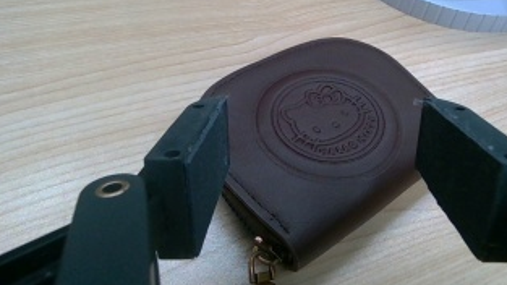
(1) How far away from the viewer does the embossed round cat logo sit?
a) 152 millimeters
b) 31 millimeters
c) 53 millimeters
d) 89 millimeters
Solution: a)
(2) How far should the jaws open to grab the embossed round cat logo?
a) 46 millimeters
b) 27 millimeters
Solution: a)
